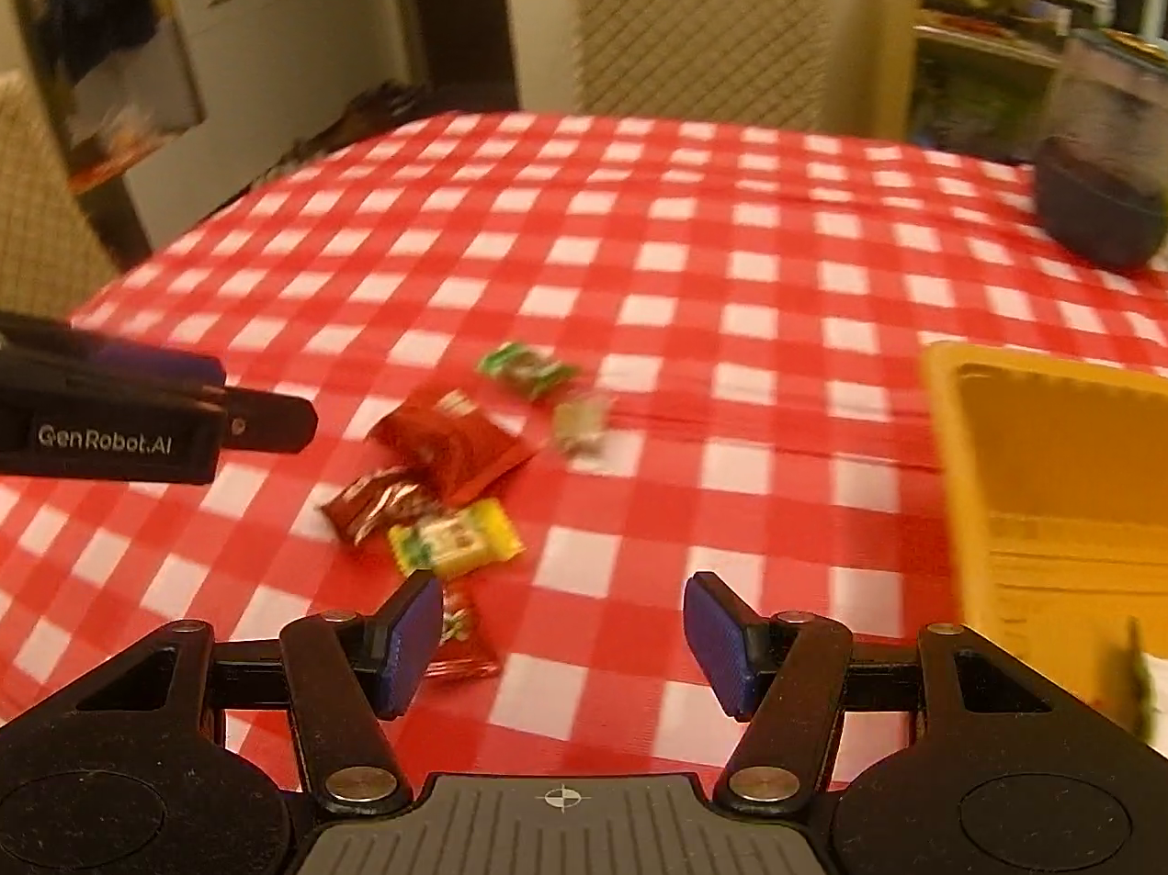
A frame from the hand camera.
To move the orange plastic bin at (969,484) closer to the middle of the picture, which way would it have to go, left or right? Left.
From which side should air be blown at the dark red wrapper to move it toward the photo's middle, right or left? Left.
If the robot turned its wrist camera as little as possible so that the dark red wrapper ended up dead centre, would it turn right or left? Left.
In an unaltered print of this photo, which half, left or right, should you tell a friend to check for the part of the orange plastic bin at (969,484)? Right.
